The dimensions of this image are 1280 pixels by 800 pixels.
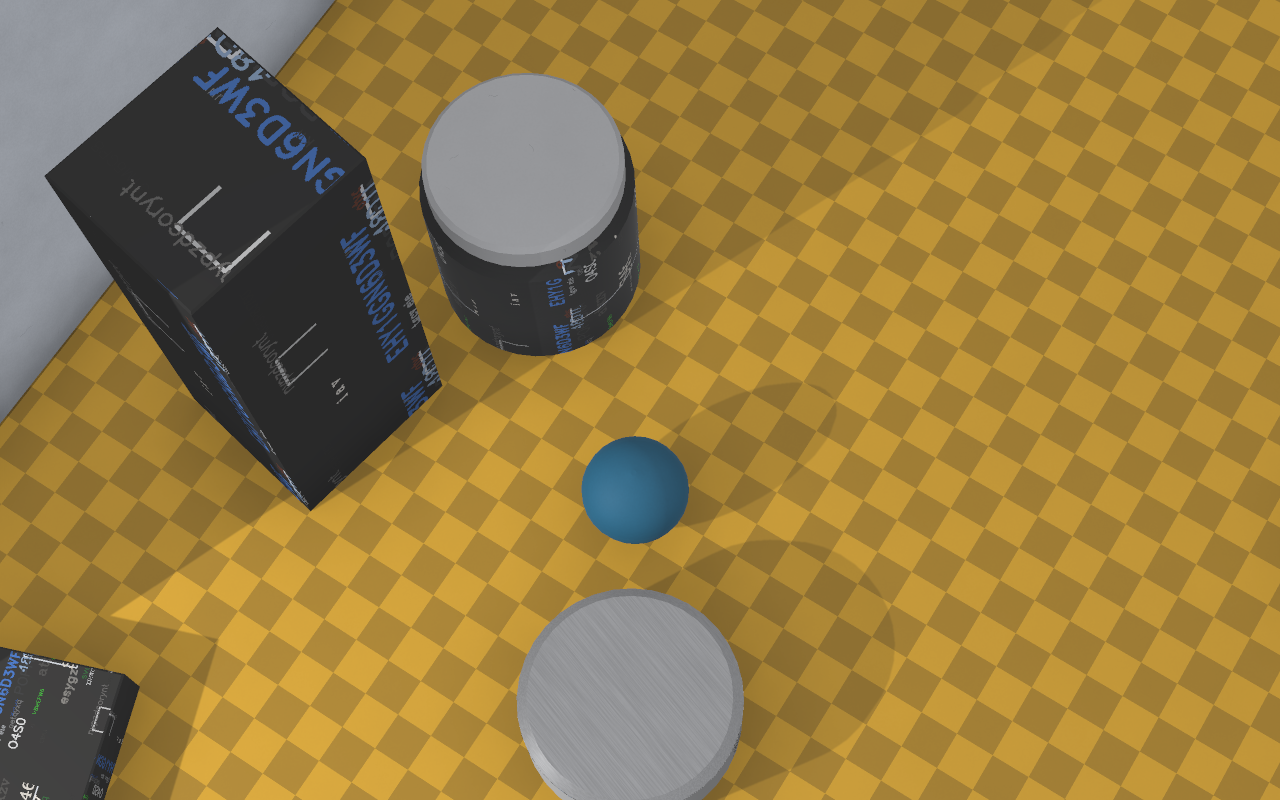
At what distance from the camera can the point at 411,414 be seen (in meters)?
0.814

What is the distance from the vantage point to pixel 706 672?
738 mm

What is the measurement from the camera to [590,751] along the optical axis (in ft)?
2.391

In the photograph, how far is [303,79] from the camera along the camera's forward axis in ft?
2.864

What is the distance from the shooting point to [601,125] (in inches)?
29.44

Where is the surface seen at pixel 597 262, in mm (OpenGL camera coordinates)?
(-16, 52, -755)

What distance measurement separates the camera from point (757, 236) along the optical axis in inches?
33.06

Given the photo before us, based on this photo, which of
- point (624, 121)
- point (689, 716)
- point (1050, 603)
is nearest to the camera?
point (689, 716)

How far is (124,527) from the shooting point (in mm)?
802

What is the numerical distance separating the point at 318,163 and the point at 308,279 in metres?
0.046

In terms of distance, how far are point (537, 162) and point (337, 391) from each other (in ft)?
0.374

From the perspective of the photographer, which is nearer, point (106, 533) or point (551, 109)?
point (551, 109)

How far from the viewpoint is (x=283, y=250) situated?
2.069 ft

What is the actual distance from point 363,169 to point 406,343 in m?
0.135

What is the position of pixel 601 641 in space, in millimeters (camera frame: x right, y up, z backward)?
(-14, -91, -743)

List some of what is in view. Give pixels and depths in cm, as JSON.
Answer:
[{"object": "can", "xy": [630, 699], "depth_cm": 73.5}, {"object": "ball", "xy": [635, 490], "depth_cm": 75.8}]

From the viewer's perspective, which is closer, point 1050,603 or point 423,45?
point 1050,603

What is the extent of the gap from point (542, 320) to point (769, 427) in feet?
0.343
